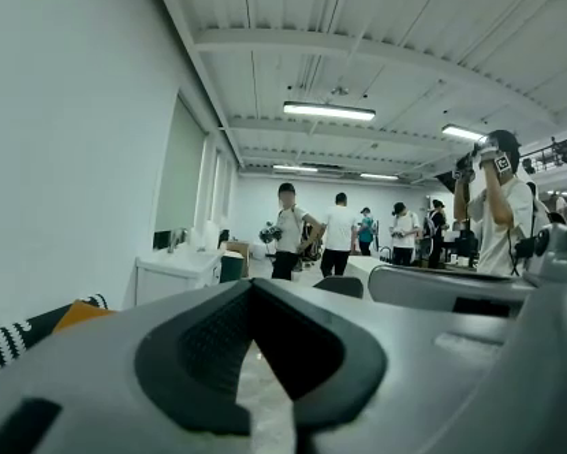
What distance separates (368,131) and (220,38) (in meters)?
2.832

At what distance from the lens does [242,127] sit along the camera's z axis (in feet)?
10.151

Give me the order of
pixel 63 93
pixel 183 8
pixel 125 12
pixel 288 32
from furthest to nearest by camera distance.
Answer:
1. pixel 288 32
2. pixel 183 8
3. pixel 125 12
4. pixel 63 93

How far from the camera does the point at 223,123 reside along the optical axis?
2.870 metres

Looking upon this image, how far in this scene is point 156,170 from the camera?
1440mm

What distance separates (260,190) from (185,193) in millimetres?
2099

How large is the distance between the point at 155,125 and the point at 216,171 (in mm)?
2295

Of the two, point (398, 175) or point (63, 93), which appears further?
point (398, 175)

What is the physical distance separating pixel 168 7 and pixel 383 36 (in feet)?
6.115

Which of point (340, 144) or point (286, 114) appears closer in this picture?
point (286, 114)

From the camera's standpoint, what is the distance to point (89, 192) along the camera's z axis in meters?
0.783

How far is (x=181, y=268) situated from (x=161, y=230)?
879mm

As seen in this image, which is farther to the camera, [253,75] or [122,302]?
[253,75]

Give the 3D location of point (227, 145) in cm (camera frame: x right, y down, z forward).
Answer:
(-104.9, -153.9, 360.0)

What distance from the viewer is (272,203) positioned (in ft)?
14.635

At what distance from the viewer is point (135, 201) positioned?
123.0 centimetres

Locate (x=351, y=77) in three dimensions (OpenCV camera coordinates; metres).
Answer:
(0.856, -1.650, 1.956)

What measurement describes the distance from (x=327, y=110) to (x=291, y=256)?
1747mm

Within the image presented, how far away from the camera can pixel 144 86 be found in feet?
3.341

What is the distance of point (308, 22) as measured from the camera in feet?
4.058

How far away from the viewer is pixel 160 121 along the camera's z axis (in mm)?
1354

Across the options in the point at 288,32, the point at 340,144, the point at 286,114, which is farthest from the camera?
the point at 340,144

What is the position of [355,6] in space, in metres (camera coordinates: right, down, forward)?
(0.674, -1.654, 1.036)
